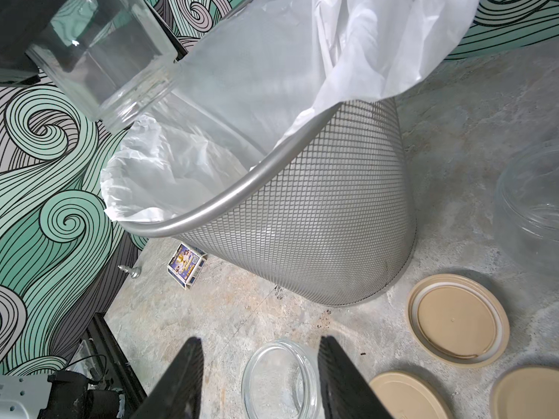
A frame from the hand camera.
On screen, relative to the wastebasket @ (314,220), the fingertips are lower.
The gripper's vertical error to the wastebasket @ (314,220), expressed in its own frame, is 0.4 centimeters up.
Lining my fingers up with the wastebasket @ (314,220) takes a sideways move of 3.7 centimeters to the right.
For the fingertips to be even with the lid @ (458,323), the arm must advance 12.2 centimeters.
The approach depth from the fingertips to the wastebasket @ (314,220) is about 8.6 centimeters.
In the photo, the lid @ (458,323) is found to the right of the gripper.
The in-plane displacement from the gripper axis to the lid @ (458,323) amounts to 20.6 centimeters to the right and 12.9 centimeters down.
